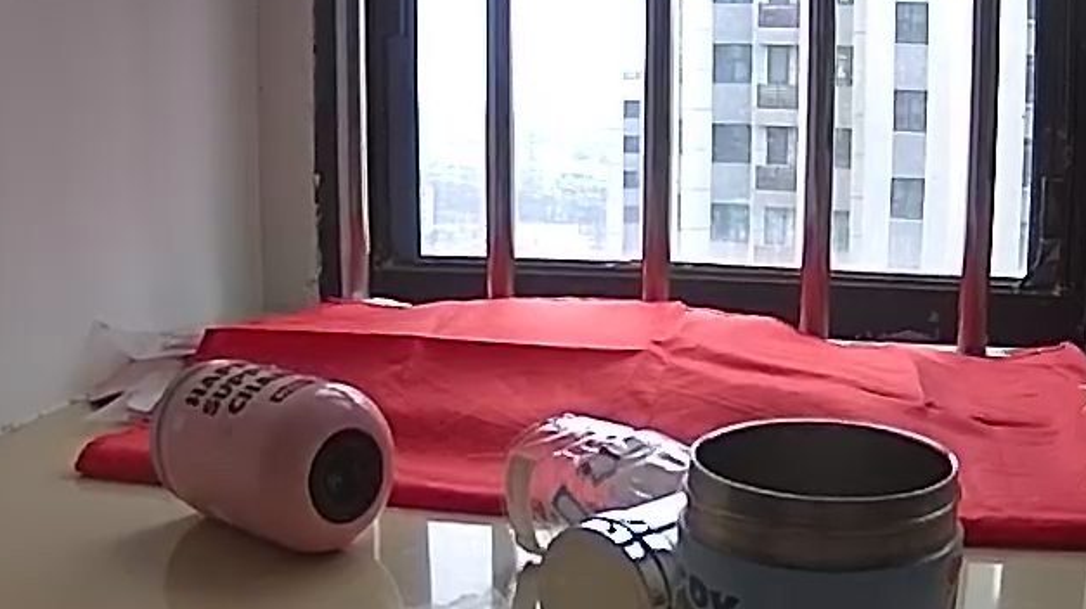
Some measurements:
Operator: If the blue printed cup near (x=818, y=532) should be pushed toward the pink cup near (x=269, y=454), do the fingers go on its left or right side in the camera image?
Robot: right
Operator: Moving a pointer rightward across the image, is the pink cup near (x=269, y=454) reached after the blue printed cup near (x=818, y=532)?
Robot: no
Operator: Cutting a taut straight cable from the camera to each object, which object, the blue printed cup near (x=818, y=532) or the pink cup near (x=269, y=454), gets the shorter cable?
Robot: the blue printed cup
